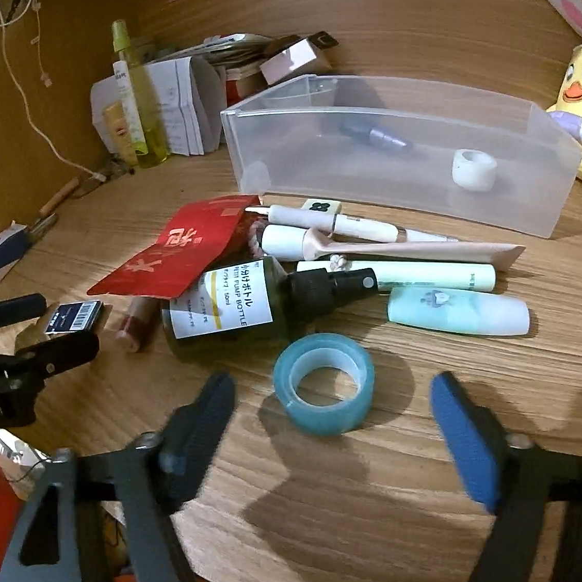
How far is the mint tube at x=456, y=309 located from the grey tube at x=378, y=136, in cm?
12.2 cm.
Let's figure out how wide the light blue tape roll at x=322, y=418 is. Answer in cm.
4.0 cm.
Which of the small white roll at x=474, y=170 and the mint tube at x=456, y=309 is at the greater distance from the camera?
The small white roll.
Based on this photo, what's the distance between the red envelope at x=182, y=258 and the dark pump bottle at x=234, y=309, in cm?
4.8 cm.
Tell me how far it is between the small white roll at x=474, y=170 and the light blue tape roll at x=322, y=418. Answer in cm.
17.5 cm.
From the camera, how far is the red envelope, in cm?
14.4 cm.
